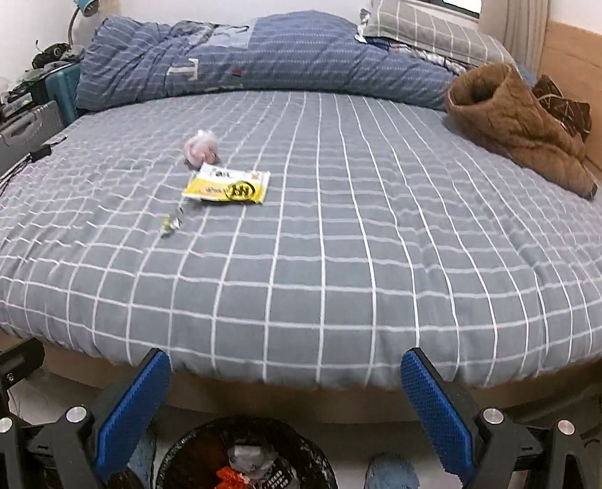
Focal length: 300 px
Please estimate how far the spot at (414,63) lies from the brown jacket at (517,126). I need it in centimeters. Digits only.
47.4
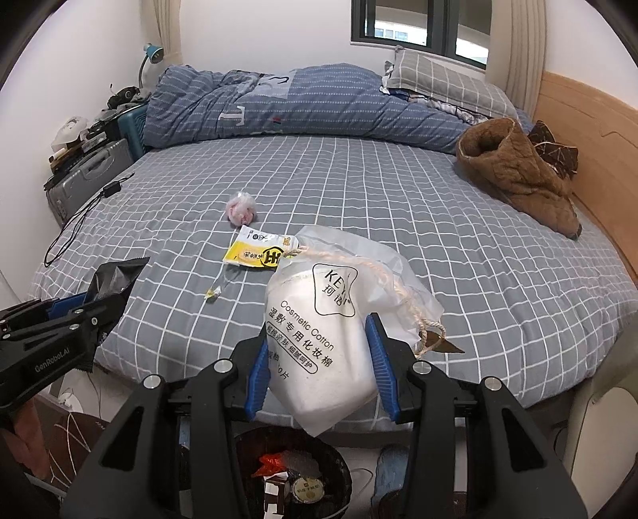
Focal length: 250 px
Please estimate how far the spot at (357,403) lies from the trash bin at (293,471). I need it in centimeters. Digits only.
60.8
